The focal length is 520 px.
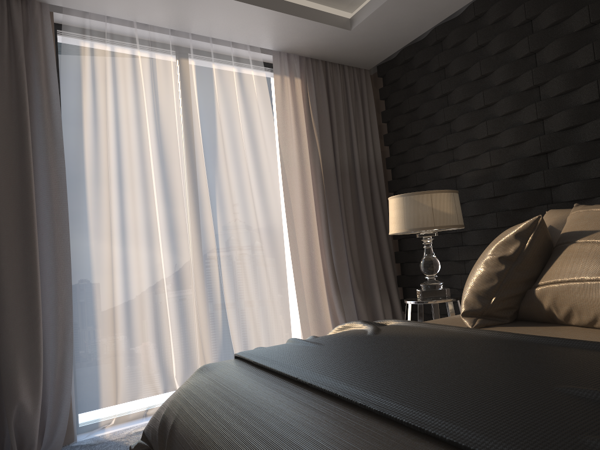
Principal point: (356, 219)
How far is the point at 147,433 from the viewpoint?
1.80 m

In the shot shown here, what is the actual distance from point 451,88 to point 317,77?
44.9 inches

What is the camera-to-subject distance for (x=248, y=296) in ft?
11.8

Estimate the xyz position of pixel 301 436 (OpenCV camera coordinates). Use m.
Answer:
(-0.11, 0.43, 1.02)

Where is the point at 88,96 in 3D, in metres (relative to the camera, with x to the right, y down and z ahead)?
(-1.61, -0.74, 3.10)

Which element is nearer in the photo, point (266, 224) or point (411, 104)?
point (266, 224)

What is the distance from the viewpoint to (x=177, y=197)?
3306 mm

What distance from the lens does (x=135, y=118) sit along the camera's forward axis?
127 inches

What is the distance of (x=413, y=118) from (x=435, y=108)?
11.8 inches

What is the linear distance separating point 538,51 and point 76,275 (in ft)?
9.72

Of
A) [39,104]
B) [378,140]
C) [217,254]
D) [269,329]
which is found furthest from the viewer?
[378,140]

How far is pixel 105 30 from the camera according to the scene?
10.4 ft

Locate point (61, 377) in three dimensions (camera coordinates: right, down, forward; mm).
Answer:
(-1574, 837, 2745)

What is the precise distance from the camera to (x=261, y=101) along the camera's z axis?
3.87 meters

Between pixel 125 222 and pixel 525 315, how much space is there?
2.41 m

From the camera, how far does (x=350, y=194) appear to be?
13.8 feet

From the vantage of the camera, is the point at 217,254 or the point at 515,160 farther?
the point at 217,254

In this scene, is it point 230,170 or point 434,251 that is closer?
point 230,170

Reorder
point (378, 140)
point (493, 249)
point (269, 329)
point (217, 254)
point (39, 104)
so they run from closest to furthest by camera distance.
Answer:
point (493, 249)
point (39, 104)
point (217, 254)
point (269, 329)
point (378, 140)

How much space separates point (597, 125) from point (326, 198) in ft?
6.80

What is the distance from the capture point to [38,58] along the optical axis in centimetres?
288

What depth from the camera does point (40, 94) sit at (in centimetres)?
286

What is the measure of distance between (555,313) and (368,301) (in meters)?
2.55
